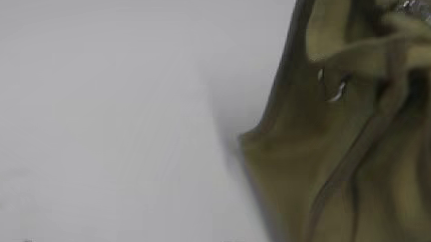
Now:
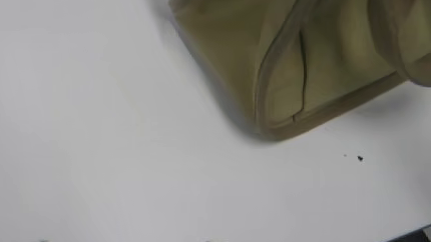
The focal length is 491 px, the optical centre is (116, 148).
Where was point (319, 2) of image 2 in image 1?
[371, 158]
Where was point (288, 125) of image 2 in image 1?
out of view
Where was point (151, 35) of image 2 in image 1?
[217, 164]
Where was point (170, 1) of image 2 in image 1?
[239, 136]
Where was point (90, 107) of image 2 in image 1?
[151, 214]
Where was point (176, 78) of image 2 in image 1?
[234, 205]
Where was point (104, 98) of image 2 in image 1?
[165, 209]
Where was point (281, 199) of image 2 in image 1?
out of view
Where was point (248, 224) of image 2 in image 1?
out of view
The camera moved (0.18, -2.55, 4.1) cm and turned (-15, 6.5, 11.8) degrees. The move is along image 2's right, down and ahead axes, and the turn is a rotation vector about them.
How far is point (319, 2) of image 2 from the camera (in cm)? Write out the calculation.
Match in image 1: (371, 158)
Lens distortion: small
Corrected for the turn = (371, 158) rotated by (15, -6.5, -11.8) degrees = (297, -16)
Disparity in x = 297 - 319 = -22 px
Pixels from centre = 297 - 116 = 181 px
Depth = (focal length * move right - pixels from centre * move ahead) / disparity = (491 * 0.18 - 181 * 4.1) / (-22) = (88.38 - 742.1) / (-22) = -653.72 / (-22) = 29.7 cm
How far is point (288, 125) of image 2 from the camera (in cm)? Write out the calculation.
Match in image 1: out of view, so can't triangulate
Depth by eye ~ 37.0 cm
